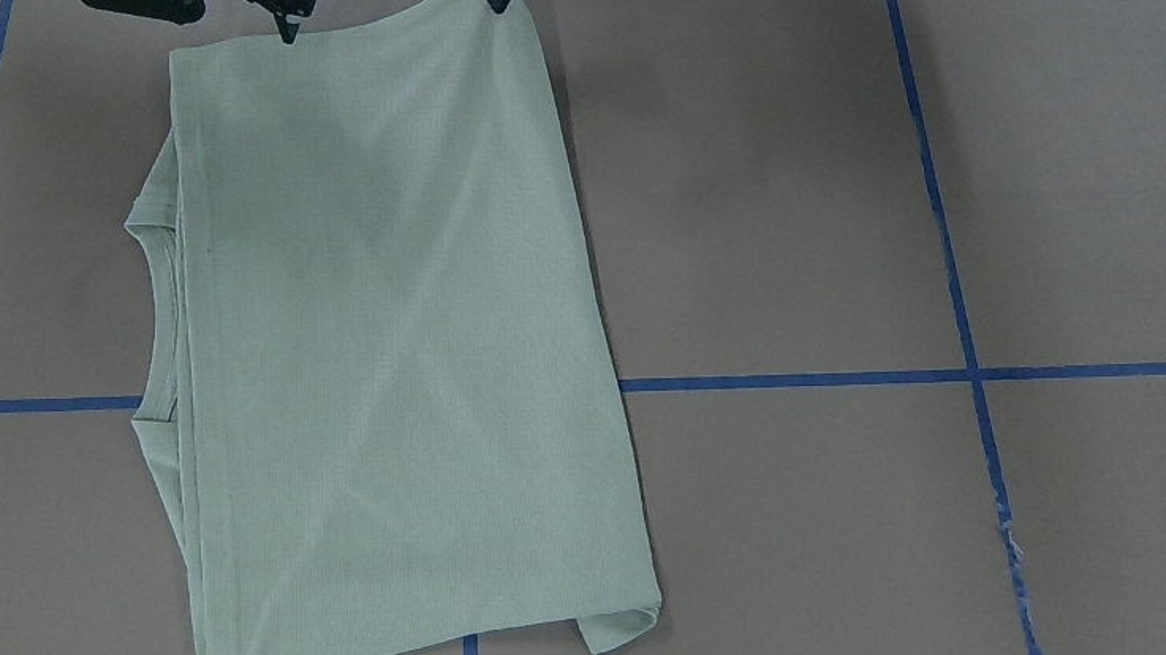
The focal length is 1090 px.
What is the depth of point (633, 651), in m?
0.757
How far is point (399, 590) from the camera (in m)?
0.756
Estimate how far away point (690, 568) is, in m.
0.786
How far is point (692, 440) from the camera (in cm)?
82.6
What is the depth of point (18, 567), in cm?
76.6
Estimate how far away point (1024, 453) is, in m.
0.836
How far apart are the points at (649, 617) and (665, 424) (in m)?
0.142
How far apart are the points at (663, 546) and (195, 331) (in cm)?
38.7
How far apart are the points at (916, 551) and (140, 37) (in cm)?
76.4
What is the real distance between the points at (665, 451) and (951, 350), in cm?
24.8
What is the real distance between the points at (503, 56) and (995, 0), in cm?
46.2
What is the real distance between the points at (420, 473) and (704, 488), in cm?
21.2
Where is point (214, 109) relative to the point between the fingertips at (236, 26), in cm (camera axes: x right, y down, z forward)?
-3.0, 6.2, 4.3
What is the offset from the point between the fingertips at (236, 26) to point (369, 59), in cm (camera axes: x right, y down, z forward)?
9.7, 1.6, 6.1
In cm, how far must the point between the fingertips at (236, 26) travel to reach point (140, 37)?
13.9
